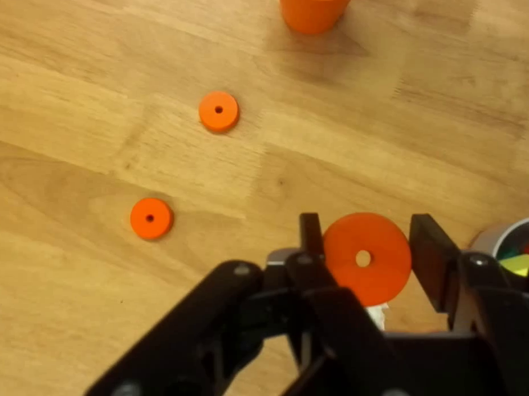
(1) Does the round orange disc at <151, 215> measure wider than 7 centimetres across?
Solution: no
(2) I'd like the distance from the camera to the orange cup. A rough figure will do. Say it as you would aloud.
Solution: thirty-three centimetres
(3) how far is the round orange disc at <151, 215> from the orange cup at <313, 5> in real life
A rough figure will do. Say it as you would aloud.
Solution: twenty-three centimetres
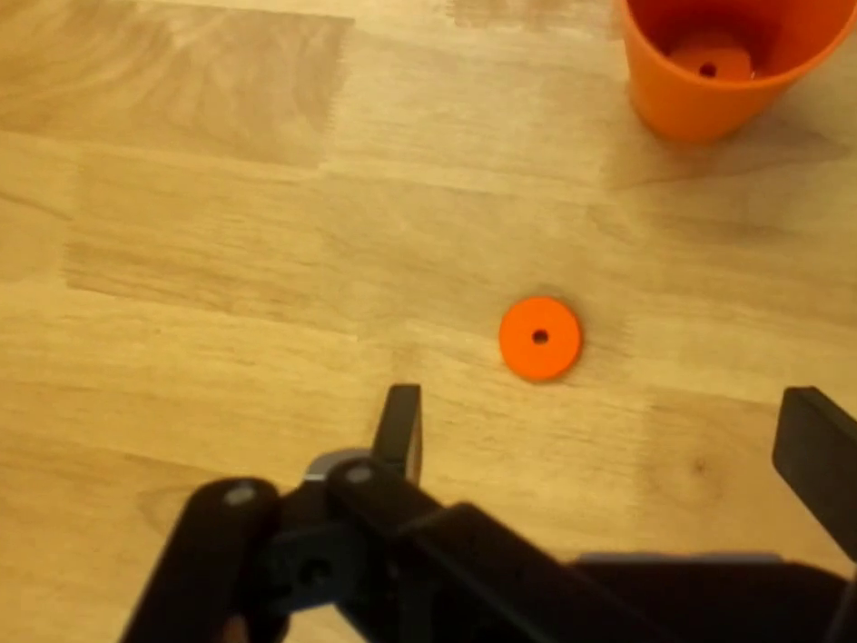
(4) Does the orange disc measure wider than 9 centimetres across?
Solution: no
(5) I'd like the distance from the camera to the tapered orange cup. A rough figure will do. Say it as you would aloud.
Solution: twenty-nine centimetres
(6) how far is the orange disc at <541, 325> from the tapered orange cup at <719, 51> in real life
A rough figure will do. Say it as you would aloud.
Solution: fourteen centimetres
